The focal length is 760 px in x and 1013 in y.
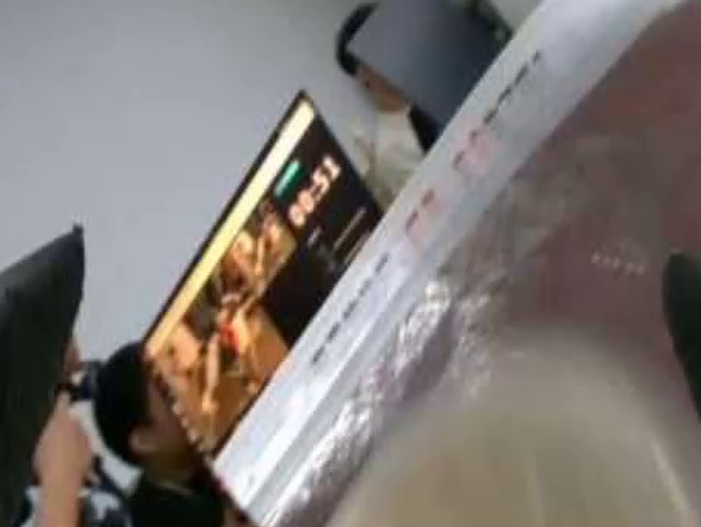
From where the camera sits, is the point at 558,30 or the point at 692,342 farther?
the point at 558,30

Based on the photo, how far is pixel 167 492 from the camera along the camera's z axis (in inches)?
74.10

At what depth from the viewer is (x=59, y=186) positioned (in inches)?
137.86

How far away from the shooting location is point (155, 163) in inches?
154.08

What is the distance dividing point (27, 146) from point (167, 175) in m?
0.70

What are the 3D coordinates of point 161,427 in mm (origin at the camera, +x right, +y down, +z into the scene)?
(-466, 302, 1827)

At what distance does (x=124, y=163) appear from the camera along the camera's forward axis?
12.448ft

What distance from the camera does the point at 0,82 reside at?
11.771ft

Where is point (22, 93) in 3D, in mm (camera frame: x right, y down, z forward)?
(-1614, -625, 3632)

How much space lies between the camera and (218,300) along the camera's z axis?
153.6 centimetres

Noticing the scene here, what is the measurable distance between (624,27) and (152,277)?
10.922 ft

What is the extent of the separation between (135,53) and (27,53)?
0.63 metres

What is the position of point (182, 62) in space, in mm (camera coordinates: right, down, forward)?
(-977, -872, 4357)

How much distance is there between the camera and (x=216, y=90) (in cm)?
441.1

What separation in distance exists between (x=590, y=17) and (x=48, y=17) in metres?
4.18

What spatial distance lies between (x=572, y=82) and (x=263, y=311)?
1.25m

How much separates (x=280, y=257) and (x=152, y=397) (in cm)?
55.6

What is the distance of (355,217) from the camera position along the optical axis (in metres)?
1.35

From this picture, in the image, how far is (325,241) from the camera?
4.539 feet
